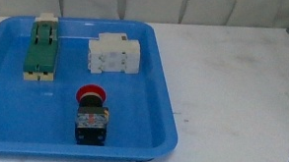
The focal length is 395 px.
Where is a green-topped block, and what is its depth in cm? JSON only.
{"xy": [40, 47], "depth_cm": 60.9}
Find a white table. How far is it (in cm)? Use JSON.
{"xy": [245, 141], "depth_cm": 48.7}
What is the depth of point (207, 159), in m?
0.459
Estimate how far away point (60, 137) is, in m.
0.483
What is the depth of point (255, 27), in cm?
74.4
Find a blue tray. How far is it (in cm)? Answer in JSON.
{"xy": [9, 107], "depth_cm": 53.1}
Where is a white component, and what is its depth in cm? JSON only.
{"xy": [114, 54], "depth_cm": 58.5}
